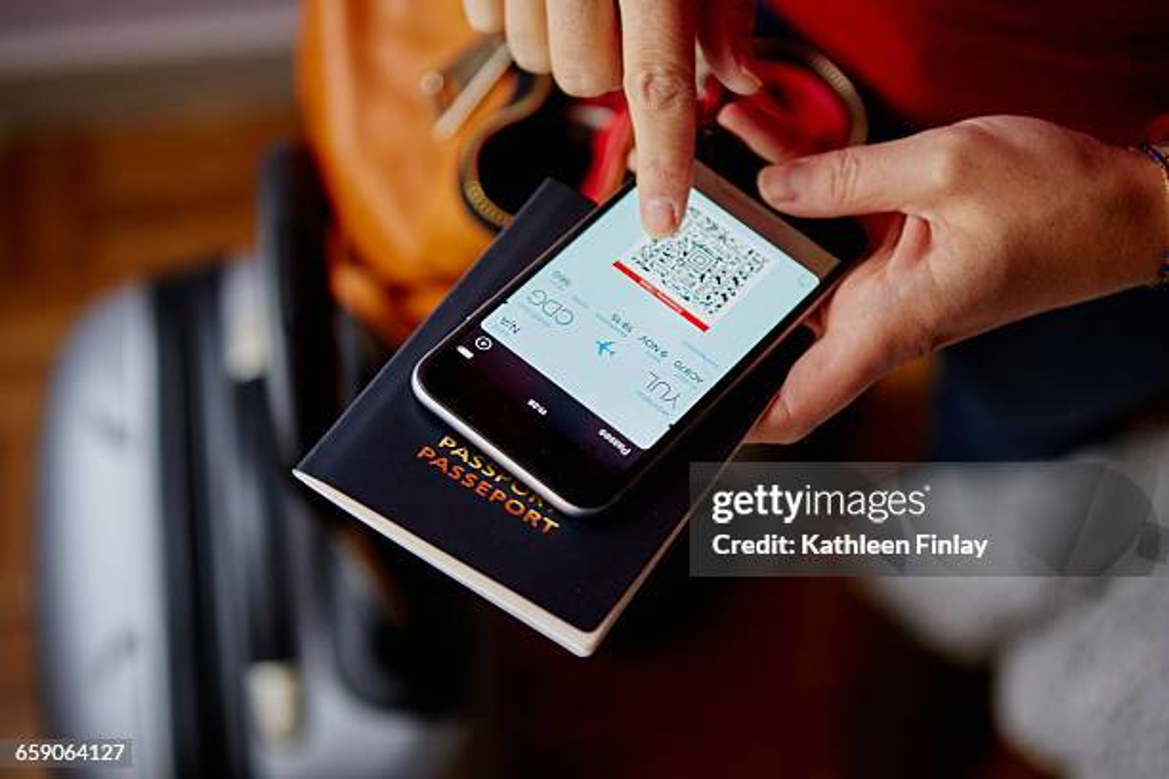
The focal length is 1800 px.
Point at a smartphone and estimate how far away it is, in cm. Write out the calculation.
Position in the image: (627, 338)
Edge pixels: (463, 434), (849, 224)
Span in the image = sqrt((849 - 463)**2 + (434 - 224)**2) = 439 px
Actual span ~ 12.7 cm
Depth = focal length * actual span / span in the image = 1800 * 12.7 / 439 = 52.1 cm
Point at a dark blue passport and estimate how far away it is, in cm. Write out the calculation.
Position in the image: (499, 506)
Edge pixels: (346, 411), (679, 529)
Span in the image = sqrt((679 - 346)**2 + (529 - 411)**2) = 353 px
Actual span ~ 9.9 cm
Depth = focal length * actual span / span in the image = 1800 * 9.9 / 353 = 50.5 cm
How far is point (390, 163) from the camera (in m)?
0.70
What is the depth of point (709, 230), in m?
0.53
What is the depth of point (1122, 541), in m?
0.56
